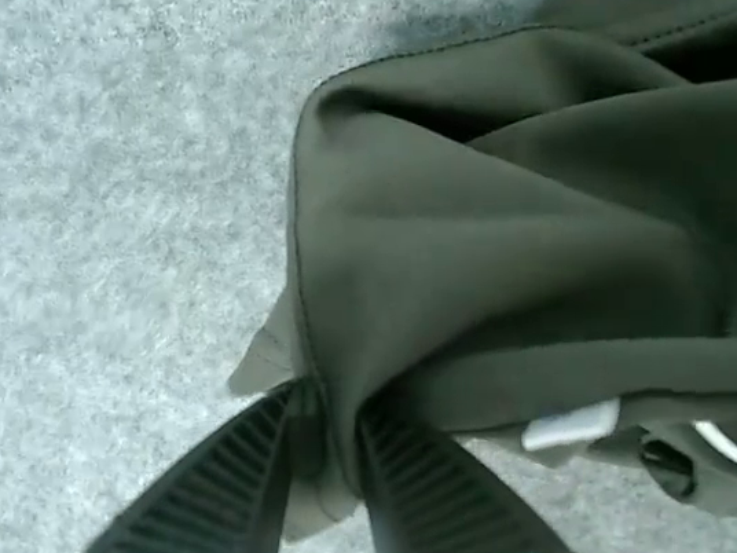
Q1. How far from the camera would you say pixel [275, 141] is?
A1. About 187 millimetres.

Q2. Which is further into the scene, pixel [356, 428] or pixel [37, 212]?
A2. Pixel [37, 212].

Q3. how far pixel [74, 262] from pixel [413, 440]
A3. About 142 millimetres.

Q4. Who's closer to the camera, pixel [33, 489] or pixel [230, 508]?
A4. Pixel [230, 508].

